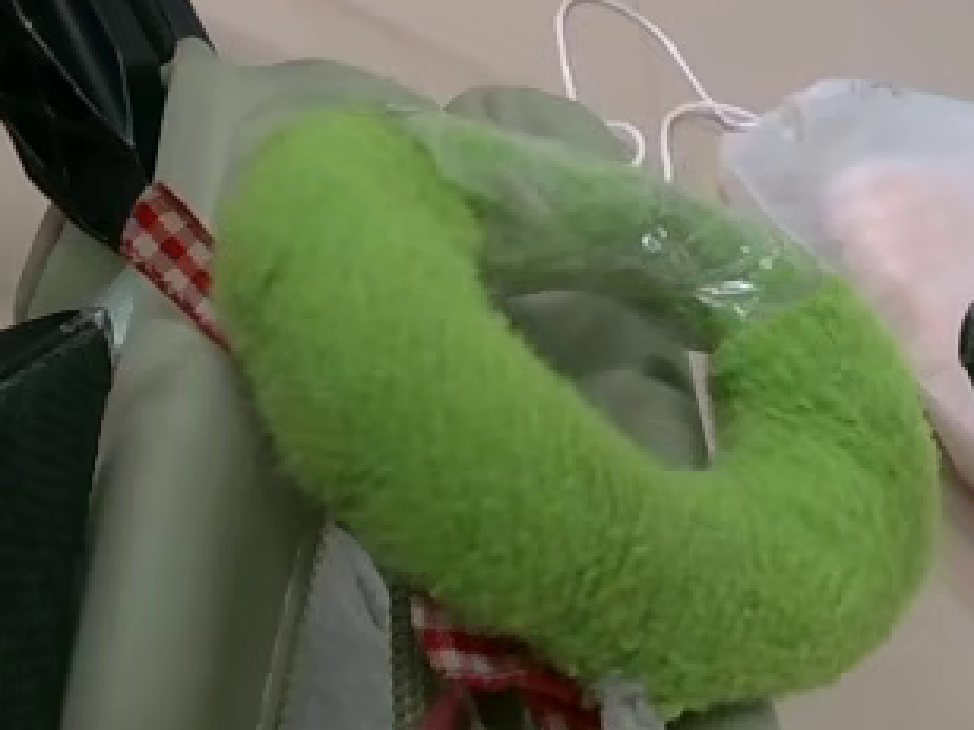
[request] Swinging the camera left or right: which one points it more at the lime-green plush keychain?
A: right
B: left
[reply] A: right
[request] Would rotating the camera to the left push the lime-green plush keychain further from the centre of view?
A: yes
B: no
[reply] A: yes
